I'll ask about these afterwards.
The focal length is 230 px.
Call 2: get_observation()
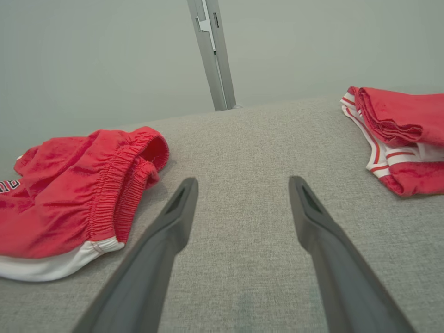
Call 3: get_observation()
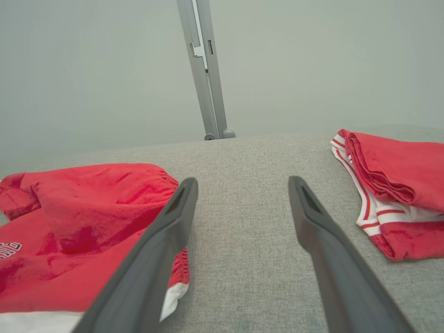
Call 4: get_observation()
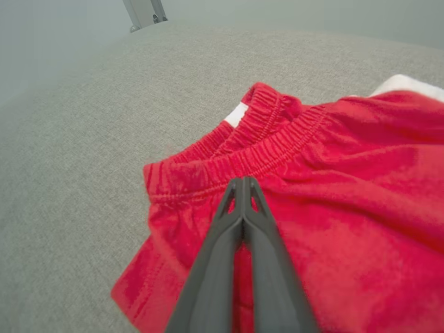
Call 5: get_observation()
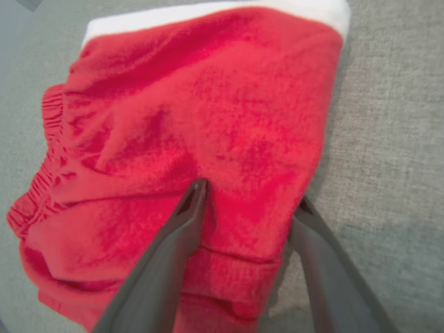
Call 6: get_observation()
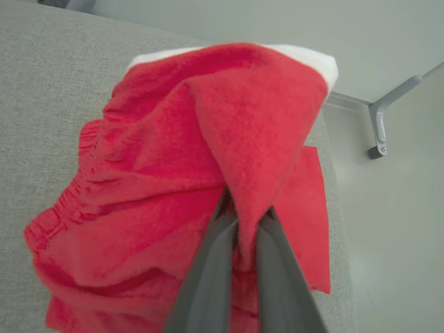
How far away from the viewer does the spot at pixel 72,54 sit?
around 22 cm

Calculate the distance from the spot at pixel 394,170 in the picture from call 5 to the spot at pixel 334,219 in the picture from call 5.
around 3 cm

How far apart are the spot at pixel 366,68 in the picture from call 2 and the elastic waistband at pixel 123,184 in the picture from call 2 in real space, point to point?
around 65 cm

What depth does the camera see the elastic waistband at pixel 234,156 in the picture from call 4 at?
around 14 cm

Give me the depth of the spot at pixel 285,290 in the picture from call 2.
around 15 cm

